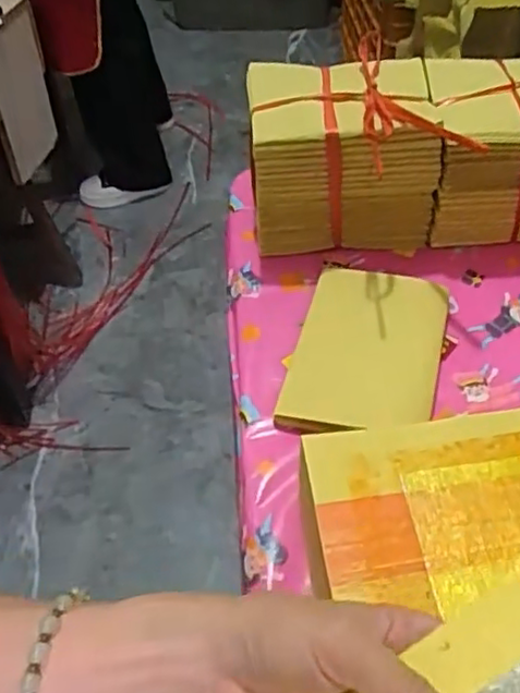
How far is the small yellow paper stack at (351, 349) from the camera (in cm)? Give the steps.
Opposite edges: (291, 355), (441, 355)
Physical size ≈ 12.4 cm
Apparent size = 441 - 291 = 150 px
Focal length ≈ 710 px
Depth = focal length · physical size / apparent size = 710 · 12.4 / 150 = 58.7 cm
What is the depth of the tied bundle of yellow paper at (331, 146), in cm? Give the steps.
Opposite edges: (345, 63), (345, 249)
Physical size ≈ 17.6 cm
Apparent size = 249 - 63 = 186 px
Depth = focal length · physical size / apparent size = 710 · 17.6 / 186 = 67.2 cm
